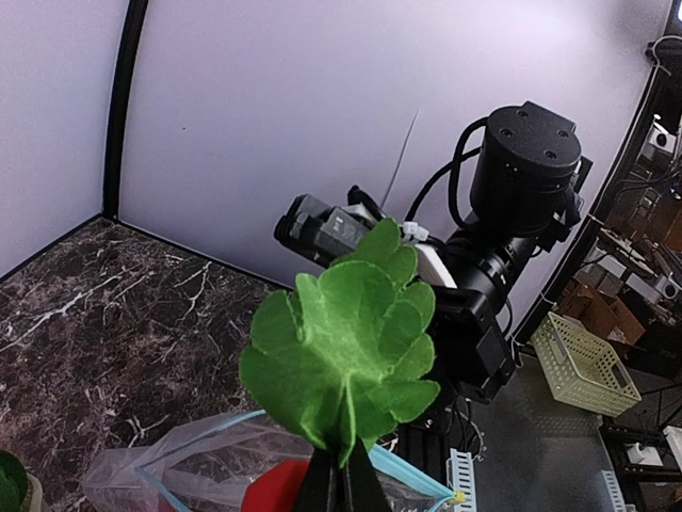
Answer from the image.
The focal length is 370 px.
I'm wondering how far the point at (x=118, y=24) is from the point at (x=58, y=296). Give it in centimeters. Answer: 54.1 cm.
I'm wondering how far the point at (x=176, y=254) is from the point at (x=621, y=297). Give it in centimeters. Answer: 388.9 cm.
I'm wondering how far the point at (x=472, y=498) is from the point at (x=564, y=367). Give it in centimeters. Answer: 36.2 cm.
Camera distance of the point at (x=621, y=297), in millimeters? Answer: 2844 mm.
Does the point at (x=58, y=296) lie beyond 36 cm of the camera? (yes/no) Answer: Yes.
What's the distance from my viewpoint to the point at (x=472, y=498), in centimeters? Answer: 41.7 cm.
